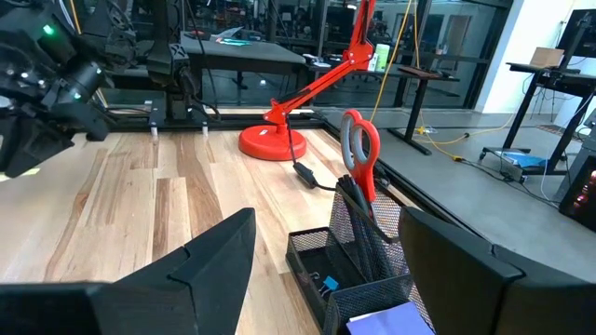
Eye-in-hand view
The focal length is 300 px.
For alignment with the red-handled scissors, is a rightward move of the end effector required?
yes
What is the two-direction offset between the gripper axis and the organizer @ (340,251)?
Roughly 3 cm to the right and 17 cm down.
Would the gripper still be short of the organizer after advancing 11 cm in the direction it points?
yes
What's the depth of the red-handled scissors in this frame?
35 cm.
